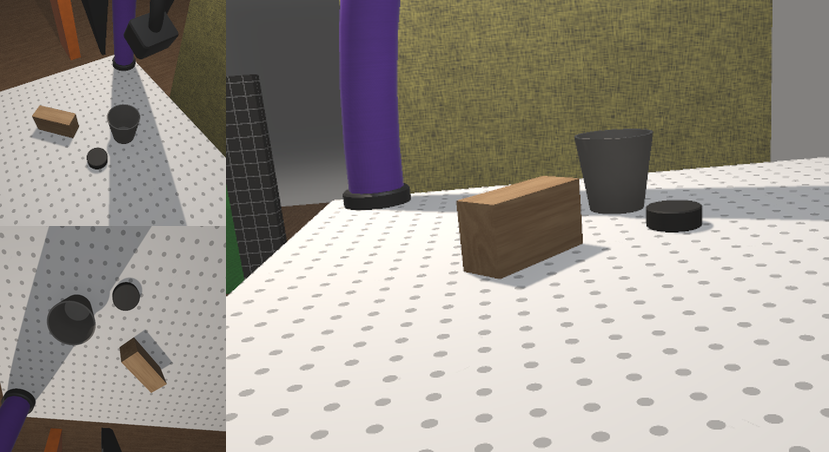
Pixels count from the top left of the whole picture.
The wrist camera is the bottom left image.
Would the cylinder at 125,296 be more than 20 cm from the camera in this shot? Yes
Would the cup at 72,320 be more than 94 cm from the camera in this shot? No
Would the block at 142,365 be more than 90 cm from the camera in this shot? No
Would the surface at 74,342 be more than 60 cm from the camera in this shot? No
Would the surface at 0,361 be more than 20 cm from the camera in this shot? Yes
